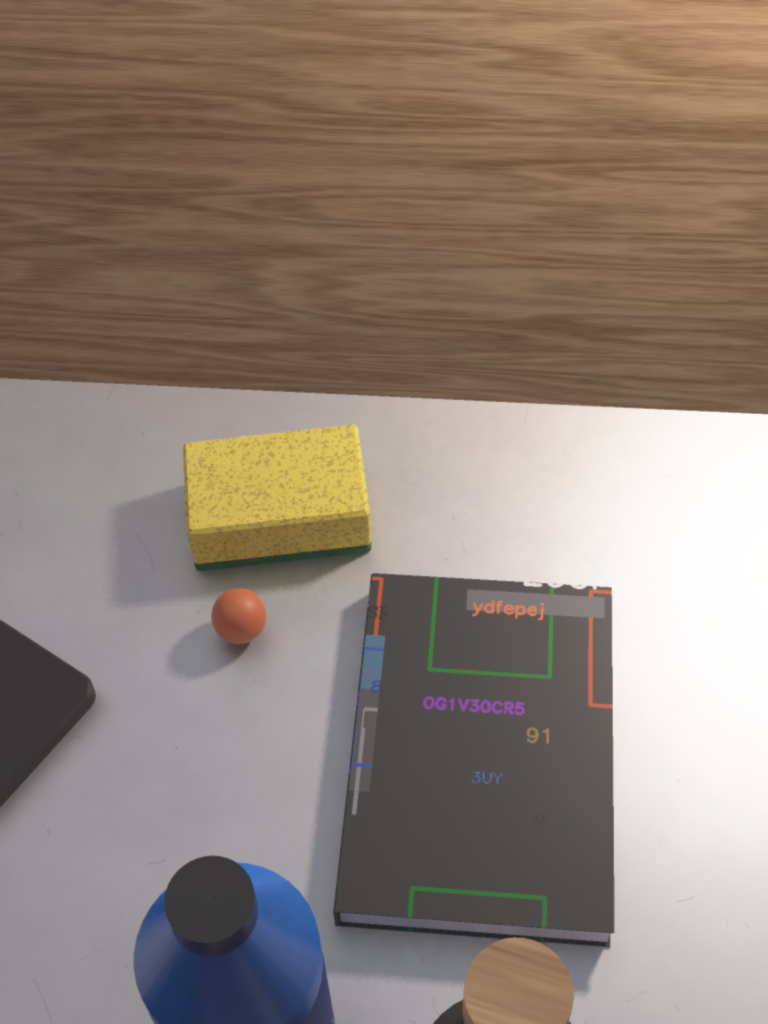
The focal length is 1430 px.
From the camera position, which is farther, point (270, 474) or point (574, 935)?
point (270, 474)

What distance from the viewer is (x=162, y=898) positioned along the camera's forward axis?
0.52 metres

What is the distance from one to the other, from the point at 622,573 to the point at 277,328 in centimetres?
48.3

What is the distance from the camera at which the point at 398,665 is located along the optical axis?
696 mm

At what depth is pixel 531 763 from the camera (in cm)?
66.3

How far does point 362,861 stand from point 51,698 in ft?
0.58

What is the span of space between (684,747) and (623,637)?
66mm

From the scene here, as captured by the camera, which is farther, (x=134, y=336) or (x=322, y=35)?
(x=134, y=336)

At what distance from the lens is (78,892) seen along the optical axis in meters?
0.65

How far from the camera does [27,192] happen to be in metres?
1.05

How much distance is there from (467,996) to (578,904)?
0.24m

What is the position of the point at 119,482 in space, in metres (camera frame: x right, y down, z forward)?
(-0.146, -0.016, 0.790)

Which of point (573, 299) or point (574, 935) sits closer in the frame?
point (574, 935)

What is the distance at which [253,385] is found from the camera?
120.1 cm

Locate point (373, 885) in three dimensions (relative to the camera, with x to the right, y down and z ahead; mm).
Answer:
(-5, 165, 630)

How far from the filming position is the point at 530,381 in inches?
45.96

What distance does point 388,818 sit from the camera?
0.65 meters
